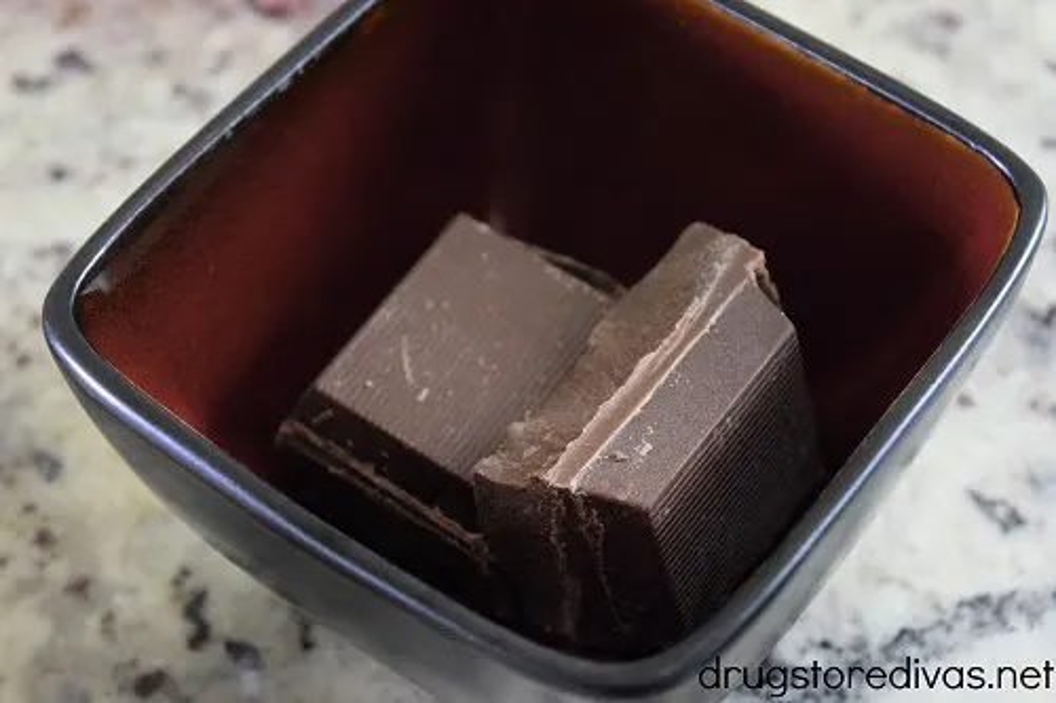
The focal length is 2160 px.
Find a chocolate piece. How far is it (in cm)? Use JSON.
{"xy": [657, 457], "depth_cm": 19.5}
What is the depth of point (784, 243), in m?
0.227
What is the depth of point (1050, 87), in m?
0.268
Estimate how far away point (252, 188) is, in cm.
21.7
